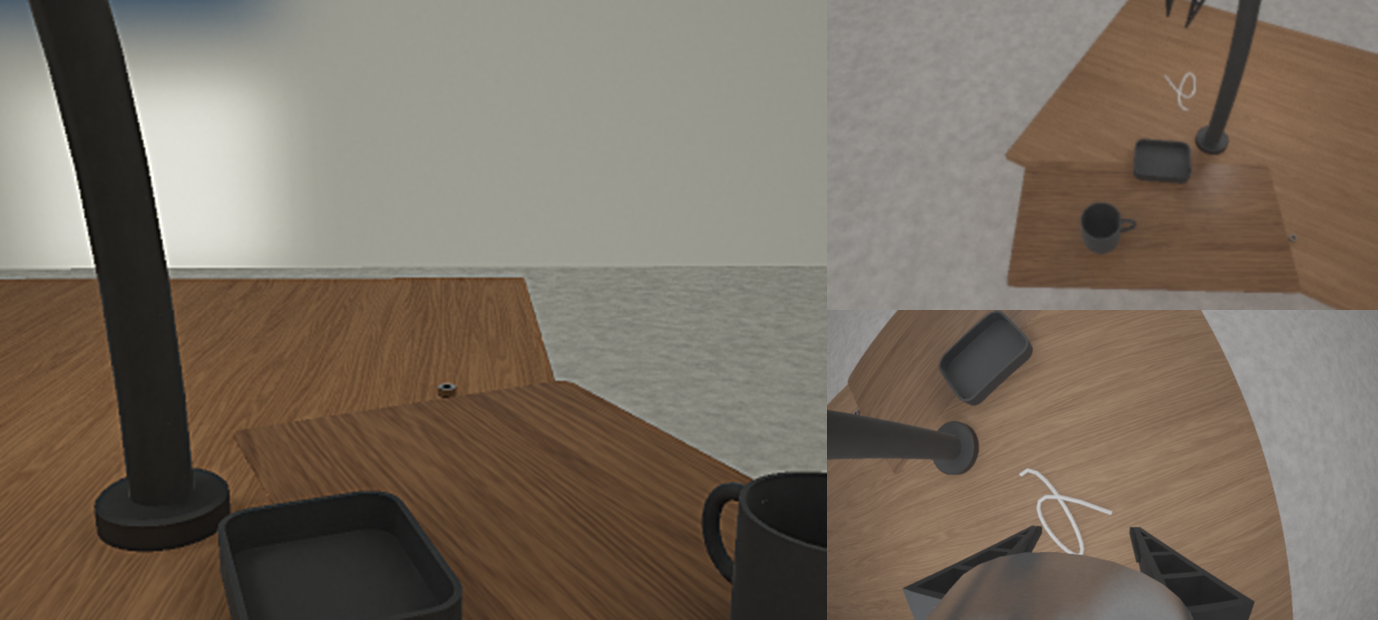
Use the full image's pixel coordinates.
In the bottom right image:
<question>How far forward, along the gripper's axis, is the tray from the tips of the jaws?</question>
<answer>It's 26.6 centimetres.</answer>
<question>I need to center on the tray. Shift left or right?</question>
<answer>For the tray, it's left.</answer>
